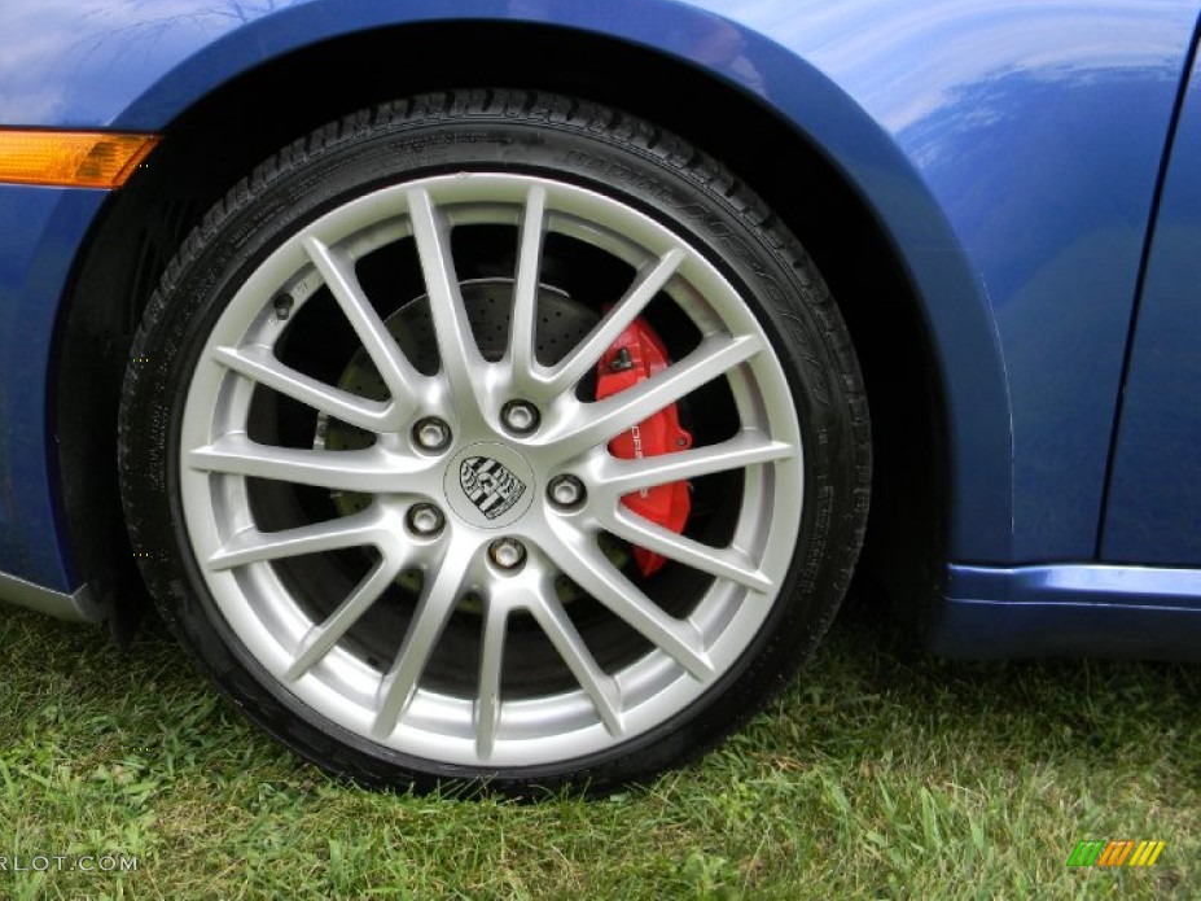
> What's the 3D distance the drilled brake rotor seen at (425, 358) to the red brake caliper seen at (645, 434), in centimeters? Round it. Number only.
21
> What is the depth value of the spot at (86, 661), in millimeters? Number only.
1591
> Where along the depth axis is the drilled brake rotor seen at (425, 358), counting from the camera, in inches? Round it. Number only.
58
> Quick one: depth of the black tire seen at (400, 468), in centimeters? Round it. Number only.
137
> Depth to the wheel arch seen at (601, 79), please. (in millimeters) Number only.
1382
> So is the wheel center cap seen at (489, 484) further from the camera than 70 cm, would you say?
yep
